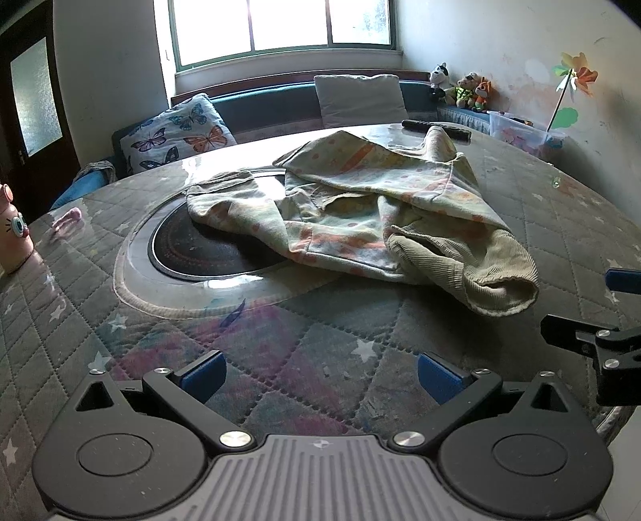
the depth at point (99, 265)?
27.4 cm

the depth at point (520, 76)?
118.7 cm

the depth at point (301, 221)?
28.1 cm

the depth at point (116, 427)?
5.3 cm

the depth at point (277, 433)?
13.9 cm

